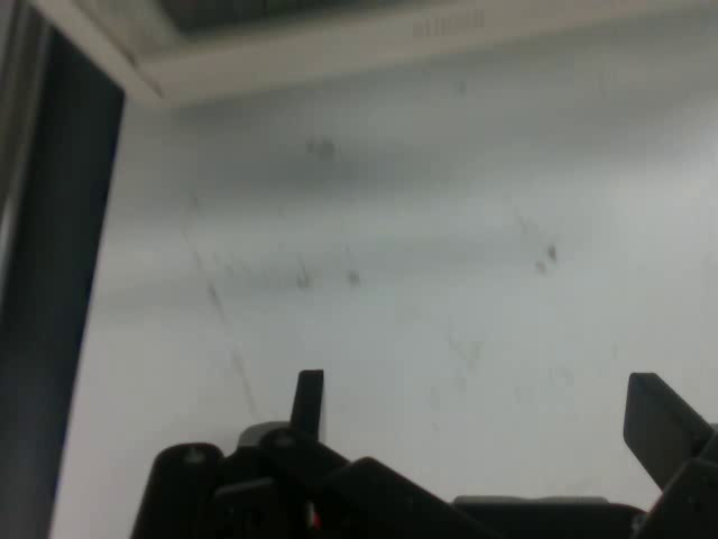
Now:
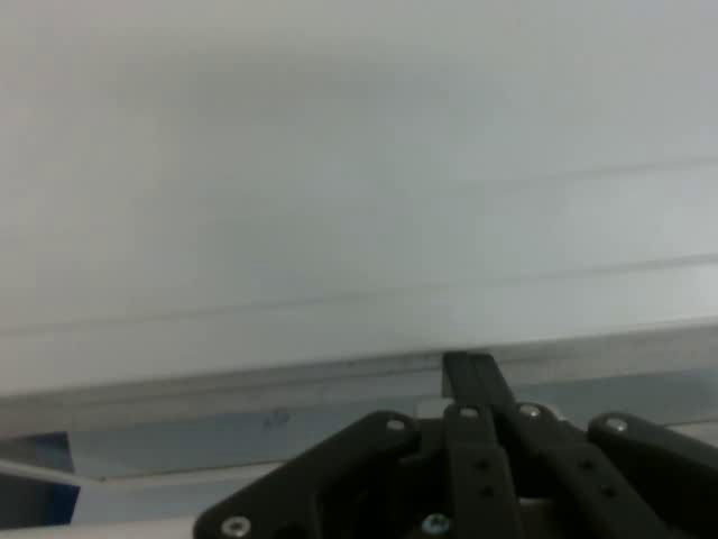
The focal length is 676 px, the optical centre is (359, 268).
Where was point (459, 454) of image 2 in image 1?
on the gripper
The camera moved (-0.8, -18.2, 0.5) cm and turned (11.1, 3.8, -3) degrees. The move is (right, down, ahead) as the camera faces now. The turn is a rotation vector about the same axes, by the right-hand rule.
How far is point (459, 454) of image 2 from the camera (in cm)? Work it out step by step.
In image 1: it moves with the camera, so can't triangulate
Depth ≈ 11.5 cm
